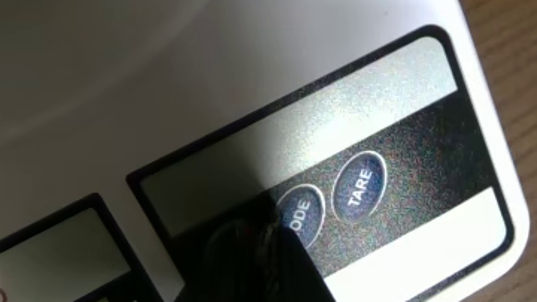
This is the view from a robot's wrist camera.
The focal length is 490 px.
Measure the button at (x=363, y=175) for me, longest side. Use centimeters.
1.5cm
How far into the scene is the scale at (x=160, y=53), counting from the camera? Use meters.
0.087m
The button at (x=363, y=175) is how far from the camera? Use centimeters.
9.8cm
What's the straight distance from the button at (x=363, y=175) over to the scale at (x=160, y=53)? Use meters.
0.047m
